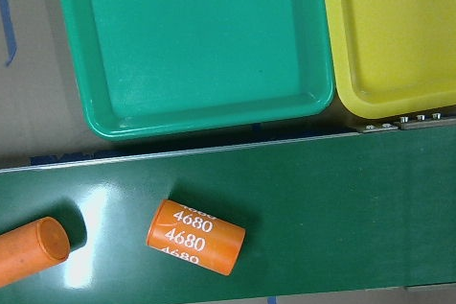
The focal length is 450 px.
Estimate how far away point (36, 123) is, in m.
0.477
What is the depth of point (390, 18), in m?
0.437
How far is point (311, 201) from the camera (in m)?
0.414
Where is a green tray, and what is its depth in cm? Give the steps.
Pixel: (192, 45)
Opposite edges: (72, 52), (326, 21)
Size in the image = sqrt((326 - 72)^2 + (52 - 21)^2) = 256 px
Real size ≈ 24.7 cm
Distance from the camera = focal length * real size / size in the image = 450 * 24.7 / 256 = 43.4 cm
